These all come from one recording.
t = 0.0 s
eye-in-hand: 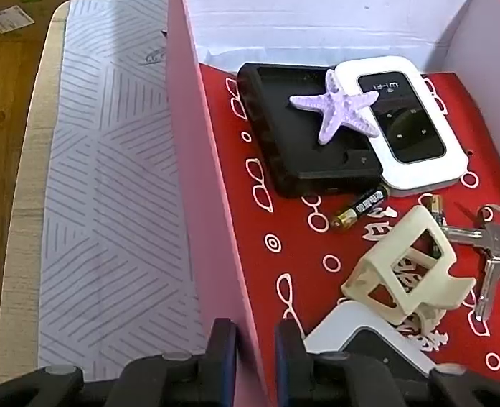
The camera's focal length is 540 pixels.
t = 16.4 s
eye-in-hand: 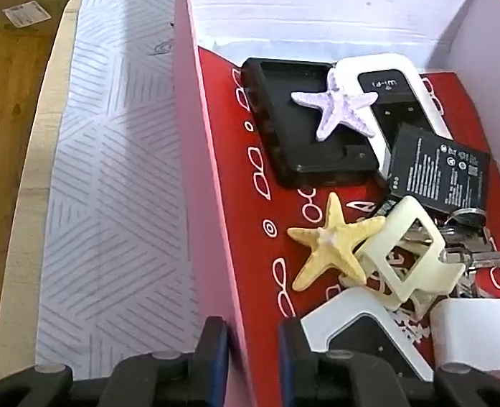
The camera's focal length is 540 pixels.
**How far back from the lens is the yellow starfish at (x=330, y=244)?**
26.5 cm.

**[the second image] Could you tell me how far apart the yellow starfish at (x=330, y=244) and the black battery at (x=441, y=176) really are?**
9.4 cm.

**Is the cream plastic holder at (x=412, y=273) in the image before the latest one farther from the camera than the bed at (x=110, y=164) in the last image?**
Nope.

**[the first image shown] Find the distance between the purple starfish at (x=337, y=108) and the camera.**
30.9 cm.

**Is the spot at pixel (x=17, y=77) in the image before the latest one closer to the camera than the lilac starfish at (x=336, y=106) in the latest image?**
Nope.

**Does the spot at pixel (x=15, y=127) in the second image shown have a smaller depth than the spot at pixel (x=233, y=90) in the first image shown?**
Nope.

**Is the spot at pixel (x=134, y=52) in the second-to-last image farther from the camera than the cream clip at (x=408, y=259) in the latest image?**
Yep.

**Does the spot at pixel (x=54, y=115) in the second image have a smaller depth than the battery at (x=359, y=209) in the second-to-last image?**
Nope.

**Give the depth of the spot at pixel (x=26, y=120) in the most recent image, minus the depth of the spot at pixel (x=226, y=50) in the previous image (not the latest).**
83.6 cm.

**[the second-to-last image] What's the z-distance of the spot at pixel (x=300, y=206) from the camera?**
28.8 cm.

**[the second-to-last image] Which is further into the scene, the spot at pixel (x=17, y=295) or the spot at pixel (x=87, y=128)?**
The spot at pixel (x=87, y=128).

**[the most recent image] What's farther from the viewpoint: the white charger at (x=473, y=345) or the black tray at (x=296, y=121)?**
The black tray.

